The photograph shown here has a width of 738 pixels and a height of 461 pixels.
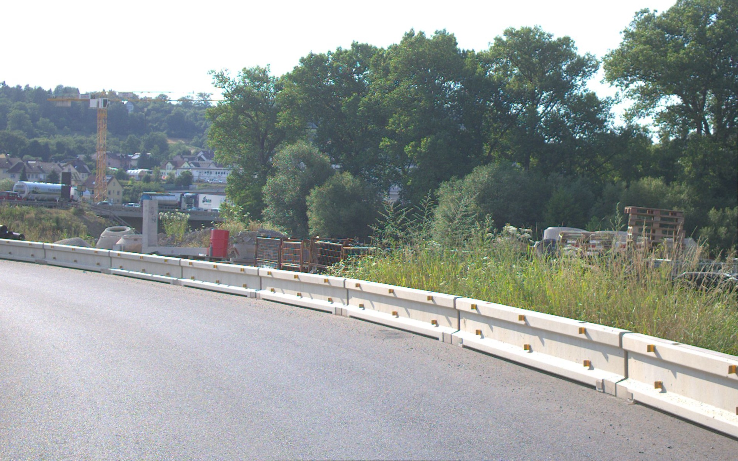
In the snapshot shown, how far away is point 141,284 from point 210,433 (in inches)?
668

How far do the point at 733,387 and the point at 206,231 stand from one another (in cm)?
3814

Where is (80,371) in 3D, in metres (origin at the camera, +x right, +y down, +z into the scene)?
(-2.71, 1.37, 12.47)

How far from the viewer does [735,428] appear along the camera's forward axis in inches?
331

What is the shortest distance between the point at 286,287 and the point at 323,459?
13207 millimetres

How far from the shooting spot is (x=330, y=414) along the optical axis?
9.68 m

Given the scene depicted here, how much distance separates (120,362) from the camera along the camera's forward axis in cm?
1313

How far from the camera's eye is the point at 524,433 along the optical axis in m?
8.85

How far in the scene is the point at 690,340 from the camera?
1017 cm

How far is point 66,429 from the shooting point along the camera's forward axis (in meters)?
9.16

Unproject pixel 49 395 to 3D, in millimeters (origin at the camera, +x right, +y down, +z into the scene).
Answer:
(-2630, 1402, 10917)

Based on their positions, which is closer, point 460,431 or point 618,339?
point 460,431

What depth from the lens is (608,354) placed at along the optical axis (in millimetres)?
10813

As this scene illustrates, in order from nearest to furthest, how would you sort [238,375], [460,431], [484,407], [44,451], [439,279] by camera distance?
[44,451], [460,431], [484,407], [238,375], [439,279]

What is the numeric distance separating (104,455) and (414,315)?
8098 millimetres

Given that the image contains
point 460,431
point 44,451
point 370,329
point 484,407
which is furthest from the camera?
point 370,329

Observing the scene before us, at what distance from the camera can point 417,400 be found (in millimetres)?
10434

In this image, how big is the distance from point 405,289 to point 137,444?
25.2 feet

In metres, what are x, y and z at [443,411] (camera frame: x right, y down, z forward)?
(0.57, 1.37, 9.80)

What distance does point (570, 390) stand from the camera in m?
11.0

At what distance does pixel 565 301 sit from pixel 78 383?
459 centimetres

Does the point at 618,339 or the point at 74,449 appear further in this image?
the point at 618,339

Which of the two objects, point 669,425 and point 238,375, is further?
point 238,375
